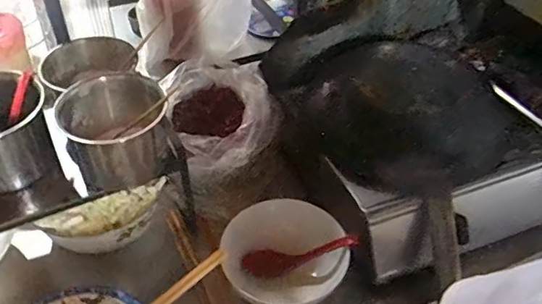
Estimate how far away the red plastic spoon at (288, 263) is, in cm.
70.5
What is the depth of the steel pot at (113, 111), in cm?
66.1
